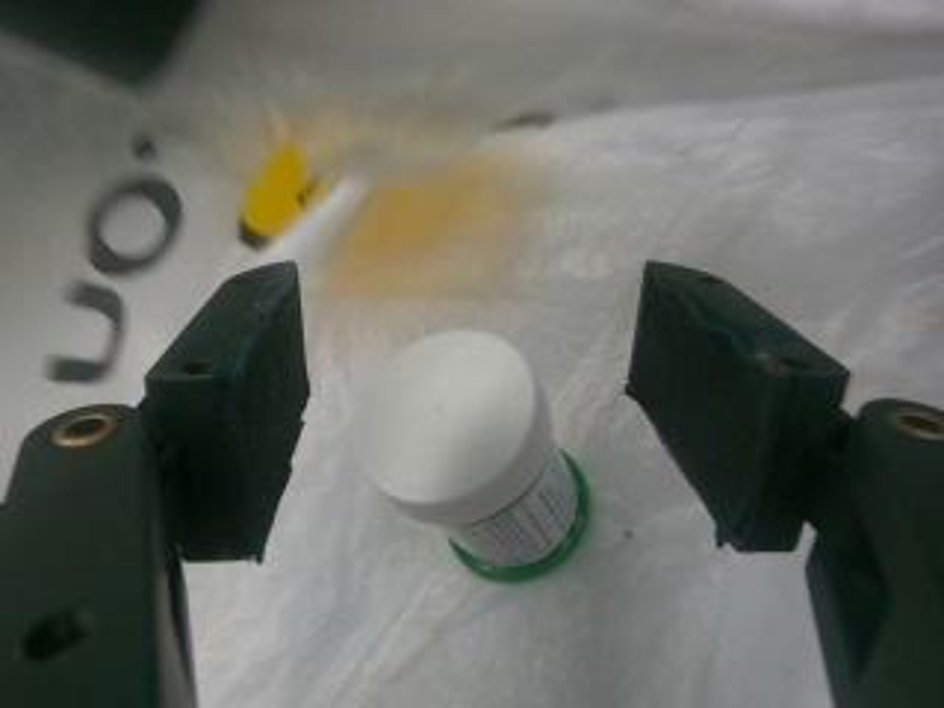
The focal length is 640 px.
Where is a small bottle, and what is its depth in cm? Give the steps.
Pixel: (464, 461)
Opposite edges: (394, 501), (550, 423)
Apparent size = sqrt((550 - 394)^2 + (501 - 423)^2) = 174 px
True size ≈ 3.4 cm
Depth = focal length * true size / apparent size = 640 * 3.4 / 174 = 12.5 cm
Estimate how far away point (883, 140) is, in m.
0.190
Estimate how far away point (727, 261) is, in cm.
18.8
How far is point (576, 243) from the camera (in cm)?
21.3
